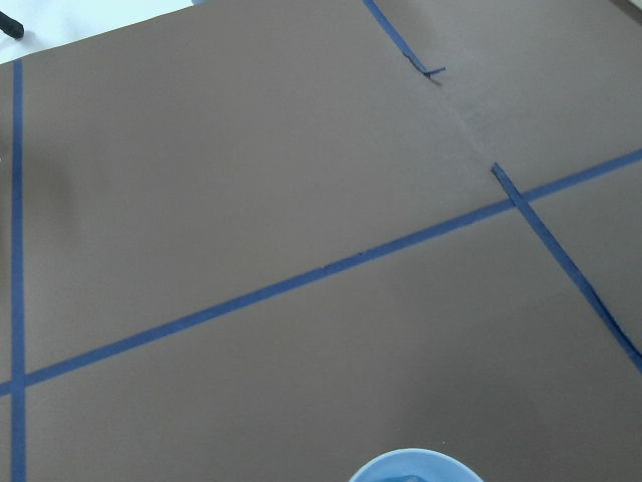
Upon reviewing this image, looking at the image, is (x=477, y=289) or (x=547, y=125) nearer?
(x=477, y=289)

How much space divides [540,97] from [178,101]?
349 millimetres

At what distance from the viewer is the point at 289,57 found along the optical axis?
49.1 centimetres

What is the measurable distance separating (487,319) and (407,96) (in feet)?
0.753

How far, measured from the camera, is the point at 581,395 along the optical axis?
11.62 inches

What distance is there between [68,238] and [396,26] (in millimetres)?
388

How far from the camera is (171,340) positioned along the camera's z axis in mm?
340

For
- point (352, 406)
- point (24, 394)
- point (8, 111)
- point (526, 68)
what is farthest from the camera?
point (8, 111)

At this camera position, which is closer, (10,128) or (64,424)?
(64,424)

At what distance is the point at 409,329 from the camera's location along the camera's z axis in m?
0.328

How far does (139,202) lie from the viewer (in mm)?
409

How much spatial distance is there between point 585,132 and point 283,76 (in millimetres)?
287

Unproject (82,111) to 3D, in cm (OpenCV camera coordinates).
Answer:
(-24.4, -13.5, 47.7)

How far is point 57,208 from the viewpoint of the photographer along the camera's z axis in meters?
0.414

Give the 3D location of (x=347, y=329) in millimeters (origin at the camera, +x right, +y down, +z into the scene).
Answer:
(18, 61, 332)

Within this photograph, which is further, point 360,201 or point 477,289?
point 360,201

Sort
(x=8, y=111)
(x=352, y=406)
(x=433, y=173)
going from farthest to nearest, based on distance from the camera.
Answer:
(x=8, y=111)
(x=433, y=173)
(x=352, y=406)

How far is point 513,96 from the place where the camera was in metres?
0.433

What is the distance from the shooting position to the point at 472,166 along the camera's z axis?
1.300ft

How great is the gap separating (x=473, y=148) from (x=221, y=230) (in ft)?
0.749

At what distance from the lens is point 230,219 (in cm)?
39.1

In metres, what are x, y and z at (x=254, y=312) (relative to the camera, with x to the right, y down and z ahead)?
(-0.050, 0.051, 0.345)

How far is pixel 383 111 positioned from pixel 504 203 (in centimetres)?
14.2
